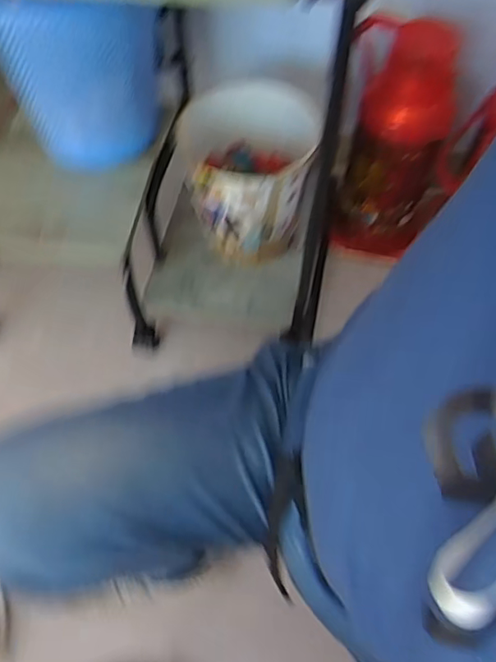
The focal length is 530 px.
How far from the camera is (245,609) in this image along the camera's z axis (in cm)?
83.6

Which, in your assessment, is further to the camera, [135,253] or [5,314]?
[5,314]

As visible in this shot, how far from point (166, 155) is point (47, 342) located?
0.427 m

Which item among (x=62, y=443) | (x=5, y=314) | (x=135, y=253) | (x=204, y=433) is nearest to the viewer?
(x=62, y=443)

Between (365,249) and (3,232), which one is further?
(365,249)

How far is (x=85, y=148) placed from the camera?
870 millimetres

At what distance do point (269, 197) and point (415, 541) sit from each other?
1.886 feet

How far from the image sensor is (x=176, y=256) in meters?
0.932

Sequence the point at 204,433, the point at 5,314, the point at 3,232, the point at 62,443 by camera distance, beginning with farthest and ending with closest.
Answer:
the point at 5,314, the point at 3,232, the point at 204,433, the point at 62,443

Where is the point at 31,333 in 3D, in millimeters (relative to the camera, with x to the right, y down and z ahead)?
(-408, 5, 1001)

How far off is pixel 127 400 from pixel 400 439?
0.269 m

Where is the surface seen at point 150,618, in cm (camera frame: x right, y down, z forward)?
(-14.3, 42.4, 78.2)

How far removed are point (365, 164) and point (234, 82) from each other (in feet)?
0.877

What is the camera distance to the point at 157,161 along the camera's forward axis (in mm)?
823

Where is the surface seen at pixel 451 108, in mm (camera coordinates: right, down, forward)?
(322, -353, 840)

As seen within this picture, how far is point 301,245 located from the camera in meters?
0.925

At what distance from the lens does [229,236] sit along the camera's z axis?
34.32 inches

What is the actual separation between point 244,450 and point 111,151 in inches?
24.15

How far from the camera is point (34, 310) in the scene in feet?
3.290

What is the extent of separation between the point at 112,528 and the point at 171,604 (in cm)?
45.6

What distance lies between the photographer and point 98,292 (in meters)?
1.032

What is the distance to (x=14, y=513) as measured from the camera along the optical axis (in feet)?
1.345

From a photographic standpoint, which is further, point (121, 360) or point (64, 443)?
point (121, 360)
